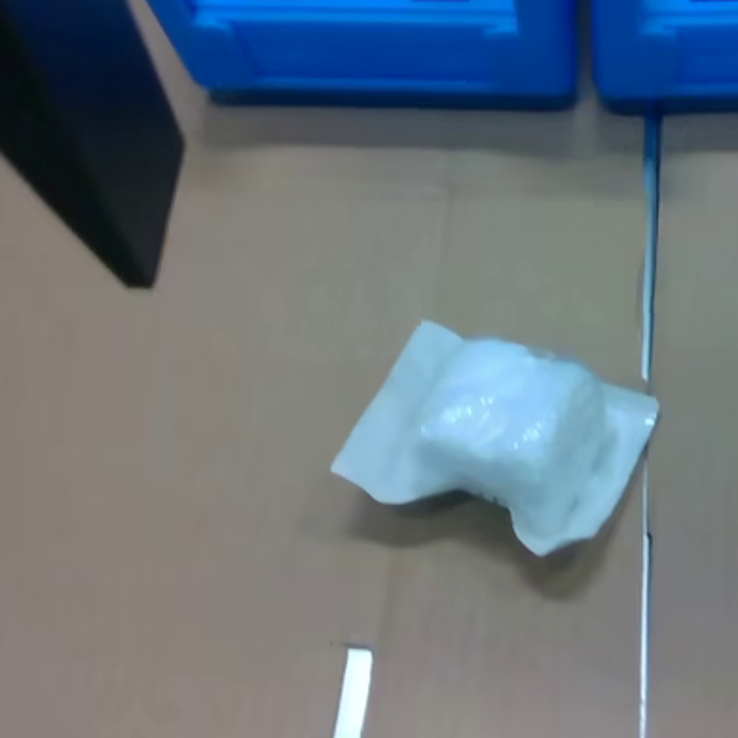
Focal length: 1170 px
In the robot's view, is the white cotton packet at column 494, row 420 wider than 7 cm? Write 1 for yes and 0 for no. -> 0
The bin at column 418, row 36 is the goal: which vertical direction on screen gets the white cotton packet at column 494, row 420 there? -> up
